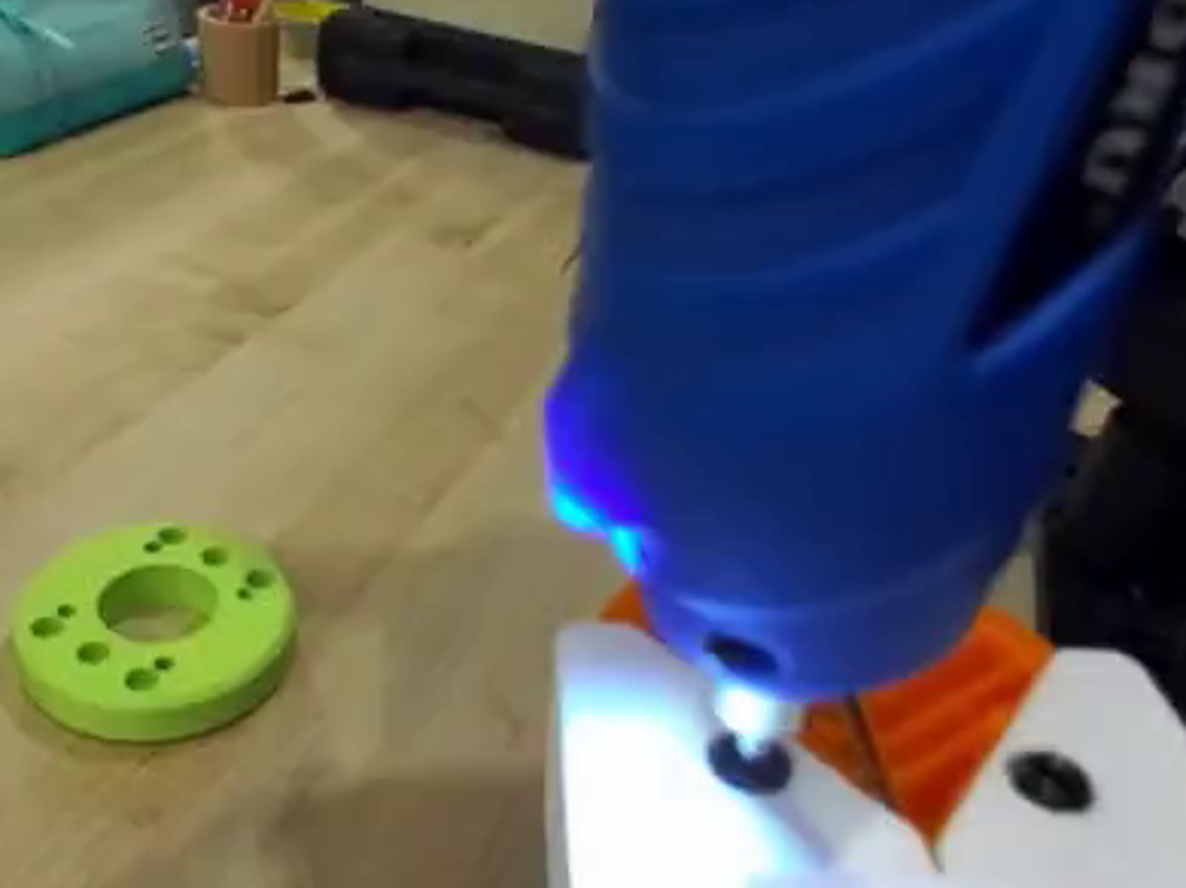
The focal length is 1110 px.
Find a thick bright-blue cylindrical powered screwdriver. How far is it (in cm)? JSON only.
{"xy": [895, 89], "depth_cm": 9.2}
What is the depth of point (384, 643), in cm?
38.9
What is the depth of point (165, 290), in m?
0.573
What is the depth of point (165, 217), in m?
0.644
